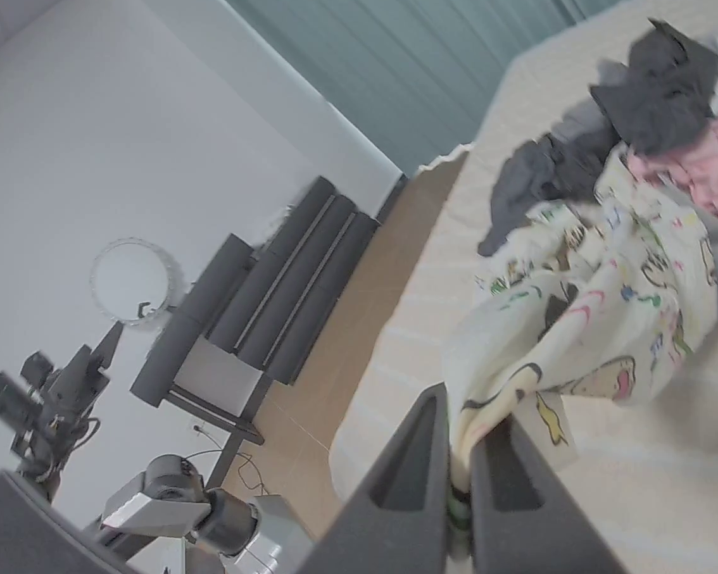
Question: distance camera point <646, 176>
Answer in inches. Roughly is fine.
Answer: It's 10 inches away.

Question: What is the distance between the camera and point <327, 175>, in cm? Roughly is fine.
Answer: About 212 centimetres from the camera.

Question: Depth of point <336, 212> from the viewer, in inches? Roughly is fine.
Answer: Estimated at 85 inches.

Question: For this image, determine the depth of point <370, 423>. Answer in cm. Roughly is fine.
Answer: I'd say 57 centimetres.

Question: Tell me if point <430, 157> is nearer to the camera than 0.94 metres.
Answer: No.

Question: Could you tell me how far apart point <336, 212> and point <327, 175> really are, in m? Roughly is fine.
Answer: Approximately 0.25 metres.

